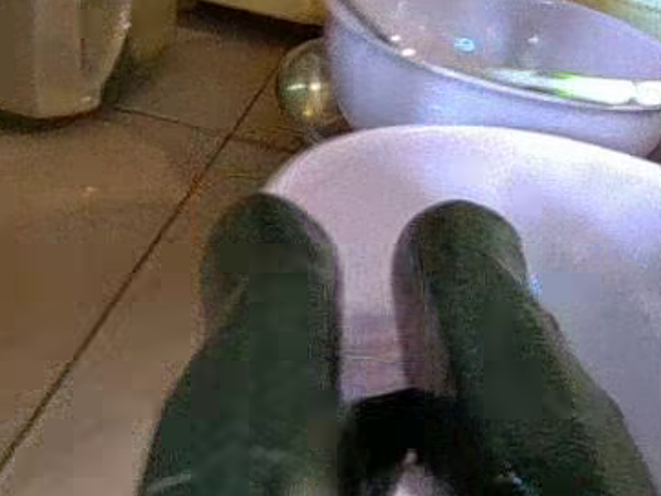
deeper object, the surface at 654,326 vs the surface at 216,8 ... surface at 216,8
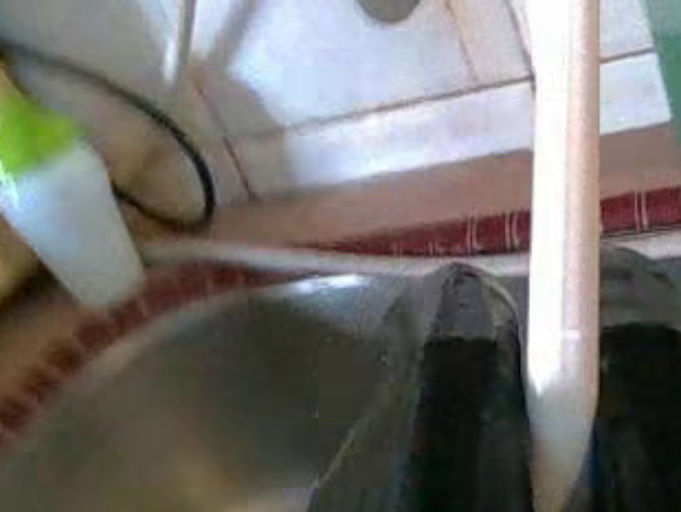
deeper object, the surface at 51,64 vs the surface at 110,442 ... surface at 51,64
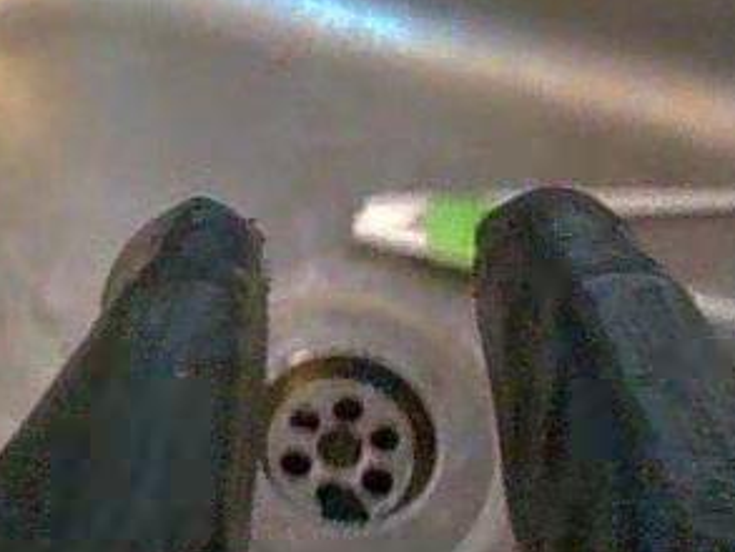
deeper object, the surface at 364,508 vs the surface at 540,111 ... surface at 540,111
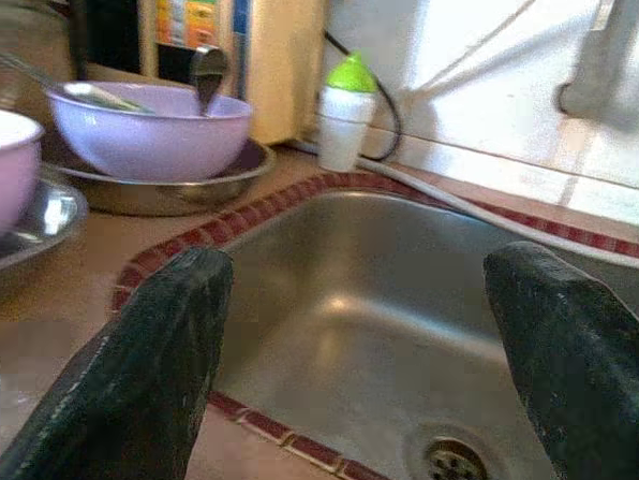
deeper object, the surface at 436,14 vs the surface at 534,349 ... surface at 436,14
